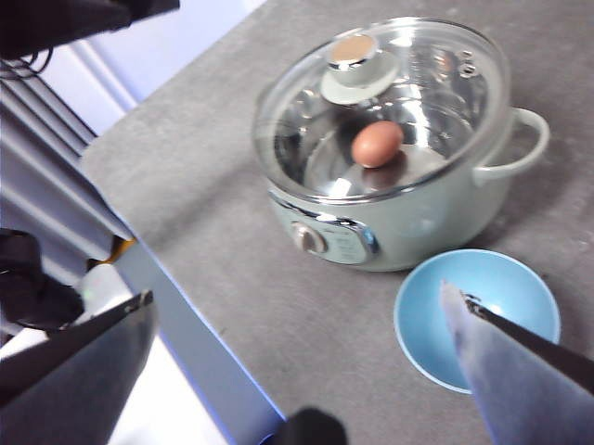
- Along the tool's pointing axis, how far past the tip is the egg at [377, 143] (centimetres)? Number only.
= 31.7
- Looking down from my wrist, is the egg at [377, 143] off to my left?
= no
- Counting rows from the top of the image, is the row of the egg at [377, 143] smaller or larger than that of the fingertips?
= smaller
